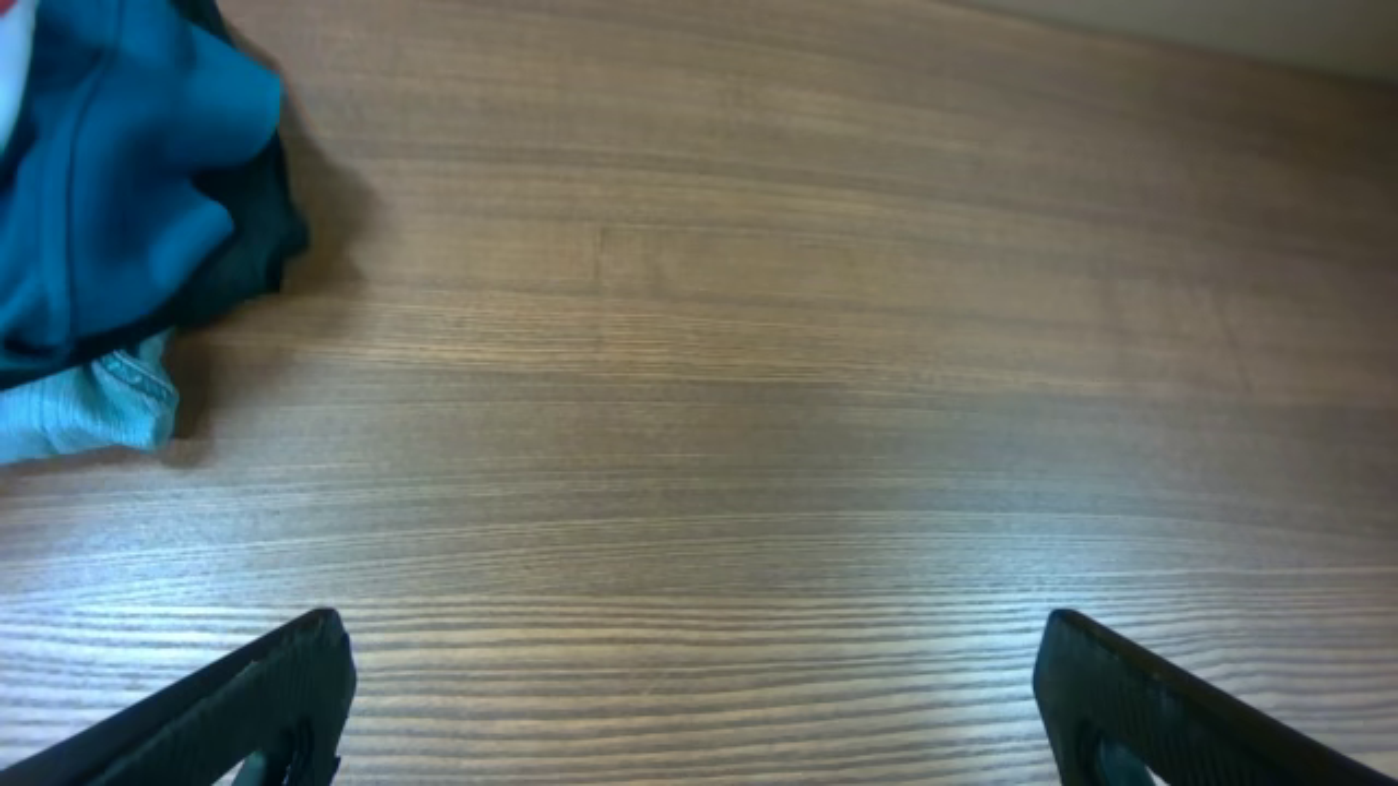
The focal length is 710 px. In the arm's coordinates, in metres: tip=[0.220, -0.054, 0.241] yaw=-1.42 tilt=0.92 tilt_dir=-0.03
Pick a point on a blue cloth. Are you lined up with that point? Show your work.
Blue cloth: at (103, 405)
Going straight down, the gripper lands at: (565, 707)
Offset right in the picture ~ -0.203 m
Offset up in the picture ~ 0.110 m
Picture right, in the arm's axes = (cos(yaw), sin(yaw)) = (cos(-1.42), sin(-1.42)) = (0.150, -0.989)
Picture up, in the arm's axes = (-sin(yaw), cos(yaw)) = (0.989, 0.150)
Move = offset right * picture right + offset up * picture up = -0.203 * (0.150, -0.989) + 0.110 * (0.989, 0.150) = (0.078, 0.217) m
New position = tip + move = (0.220, -0.054) + (0.078, 0.217) = (0.298, 0.163) m
Distance to move = sqrt(0.078**2 + 0.217**2) = 0.231 m
Lined up (within 0.02 m)? 0.231 >= 0.02, so no
